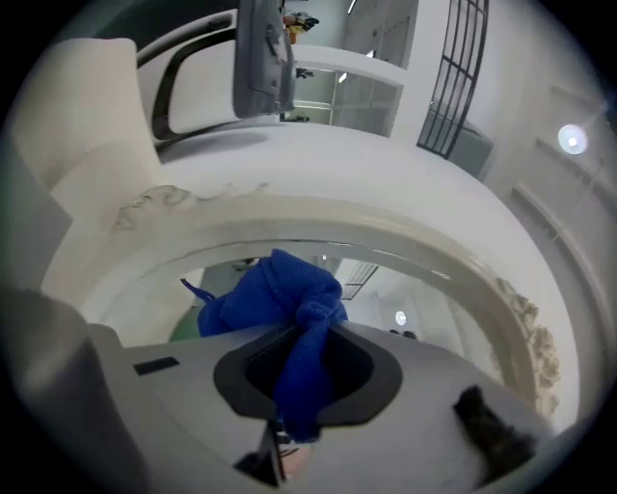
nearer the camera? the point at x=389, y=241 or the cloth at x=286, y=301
cloth at x=286, y=301
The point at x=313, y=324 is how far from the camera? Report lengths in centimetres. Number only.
8.9
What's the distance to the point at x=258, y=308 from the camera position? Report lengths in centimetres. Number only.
10.0
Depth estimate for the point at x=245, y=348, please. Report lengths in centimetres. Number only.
6.2
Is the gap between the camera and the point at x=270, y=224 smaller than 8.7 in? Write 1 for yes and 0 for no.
1
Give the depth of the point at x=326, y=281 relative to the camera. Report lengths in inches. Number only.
4.2
